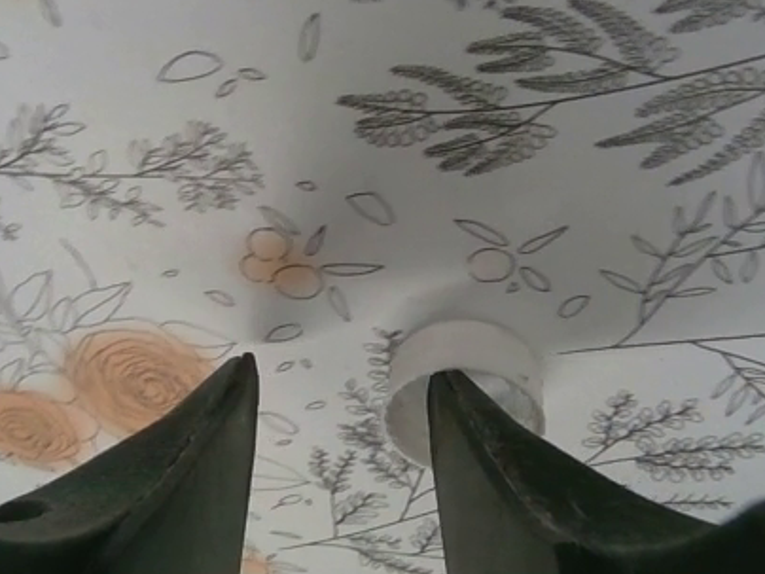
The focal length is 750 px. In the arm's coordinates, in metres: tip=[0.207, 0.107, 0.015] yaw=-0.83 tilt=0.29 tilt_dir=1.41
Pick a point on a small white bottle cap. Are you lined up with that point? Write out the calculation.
Small white bottle cap: at (480, 349)
Spot straight below the gripper: (348, 353)
Gap right in the picture ~ 0.027 m
Gap up in the picture ~ 0.008 m
Picture right, in the arm's axes = (cos(yaw), sin(yaw)) = (cos(-0.83), sin(-0.83)) = (0.675, -0.738)
Picture up, in the arm's axes = (-sin(yaw), cos(yaw)) = (0.738, 0.675)
Move = gap right * picture right + gap up * picture up = 0.027 * (0.675, -0.738) + 0.008 * (0.738, 0.675) = (0.024, -0.015) m
Target = tip + move = (0.207, 0.107) + (0.024, -0.015) = (0.231, 0.092) m
Distance to move = sqrt(0.024**2 + (-0.015)**2) = 0.028 m
Lined up (within 0.02 m)? 0.028 >= 0.02, so no
